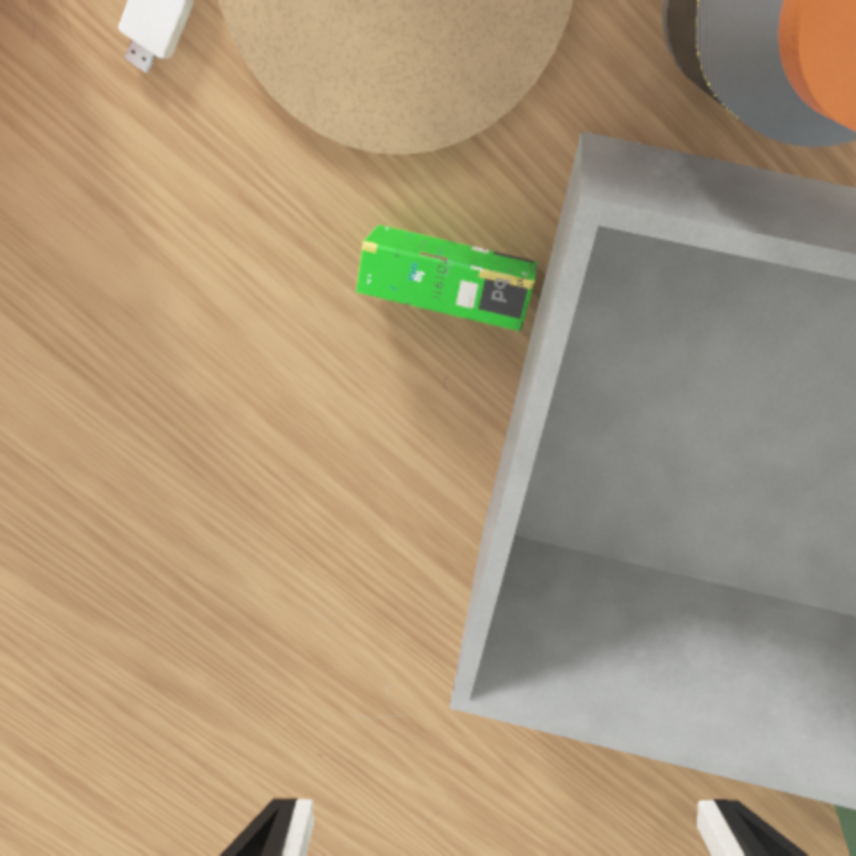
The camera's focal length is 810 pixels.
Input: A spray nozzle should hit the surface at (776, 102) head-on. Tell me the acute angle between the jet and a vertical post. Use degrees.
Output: 70°
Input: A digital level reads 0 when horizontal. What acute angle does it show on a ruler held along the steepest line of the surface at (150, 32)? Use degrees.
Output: 0°
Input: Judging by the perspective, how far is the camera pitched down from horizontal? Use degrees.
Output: 60°
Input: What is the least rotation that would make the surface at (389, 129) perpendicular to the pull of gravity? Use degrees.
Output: 0°
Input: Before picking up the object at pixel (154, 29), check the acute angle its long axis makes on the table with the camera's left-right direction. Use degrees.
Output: 58°
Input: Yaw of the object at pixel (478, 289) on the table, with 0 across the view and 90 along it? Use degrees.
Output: 10°
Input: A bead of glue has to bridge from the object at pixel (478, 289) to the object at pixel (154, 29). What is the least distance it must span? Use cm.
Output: 7.9 cm
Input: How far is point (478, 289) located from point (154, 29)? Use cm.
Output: 12.2 cm
